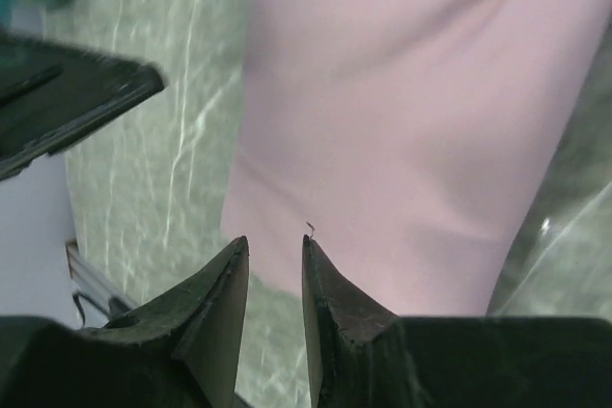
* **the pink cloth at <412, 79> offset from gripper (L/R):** Right by 61mm
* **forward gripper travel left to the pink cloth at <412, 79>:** 77mm
